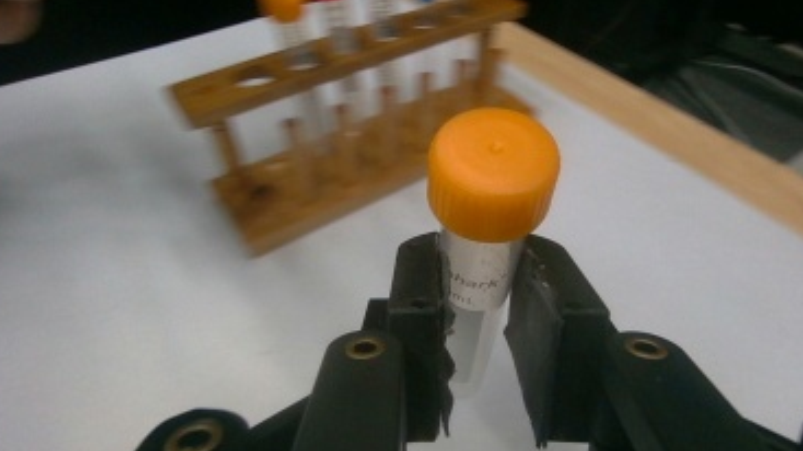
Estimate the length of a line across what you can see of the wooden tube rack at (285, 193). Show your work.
Physical size ≈ 20.8 cm
Edges: (223, 166), (491, 48)
Apparent size = √((491 - 223)² + (166 - 48)²) = 293 px
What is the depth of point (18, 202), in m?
0.314
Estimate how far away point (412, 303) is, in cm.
7.6
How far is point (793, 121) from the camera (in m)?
1.489
